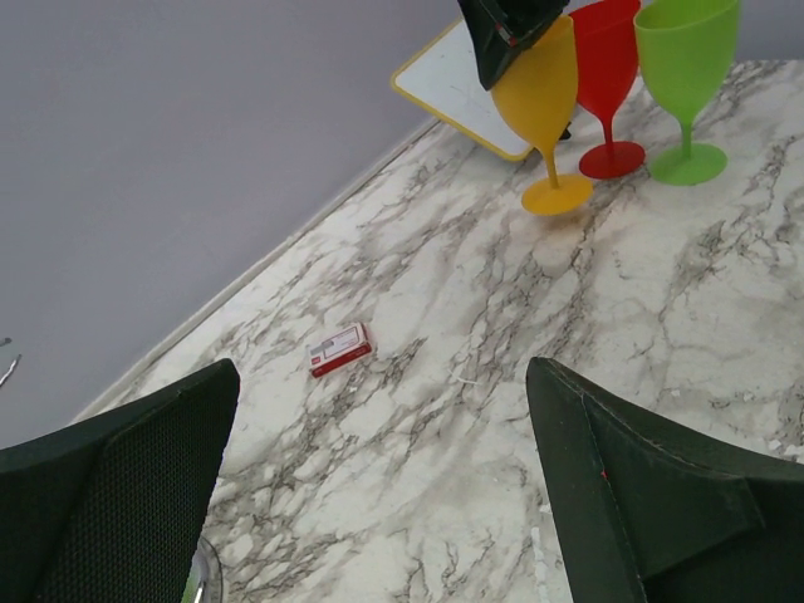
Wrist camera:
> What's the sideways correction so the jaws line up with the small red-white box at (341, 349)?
6 cm left
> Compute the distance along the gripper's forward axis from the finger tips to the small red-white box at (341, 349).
22 cm
